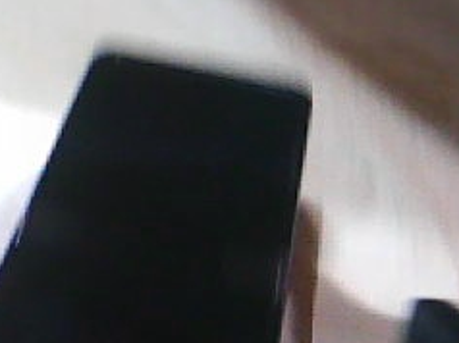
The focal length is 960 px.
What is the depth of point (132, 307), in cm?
25.0
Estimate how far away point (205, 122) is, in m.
0.307
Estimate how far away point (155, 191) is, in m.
0.282
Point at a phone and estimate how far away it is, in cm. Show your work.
Position in the image: (132, 290)
Edge pixels: (4, 256), (281, 328)
Span in the image = √((281 - 4)² + (328 - 256)²) = 286 px
Actual span ≈ 7.6 cm
Depth = focal length · actual span / span in the image = 960 · 7.6 / 286 = 25.5 cm
